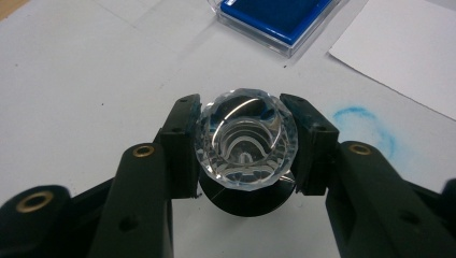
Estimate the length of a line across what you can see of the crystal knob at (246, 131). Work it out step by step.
Real size: about 4.0 cm
Edge pixels: (246, 89), (246, 190)
Size in the image = 190 - 89 = 101 px
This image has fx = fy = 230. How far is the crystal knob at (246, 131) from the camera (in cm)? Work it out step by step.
Distance from the camera = focal length * real size / size in the image = 230 * 4.0 / 101 = 9.1 cm
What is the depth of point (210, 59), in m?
0.21
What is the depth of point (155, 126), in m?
0.19
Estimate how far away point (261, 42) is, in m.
0.21
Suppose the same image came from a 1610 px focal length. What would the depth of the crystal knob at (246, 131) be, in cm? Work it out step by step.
Distance from the camera = focal length * real size / size in the image = 1610 * 4.0 / 101 = 63.8 cm
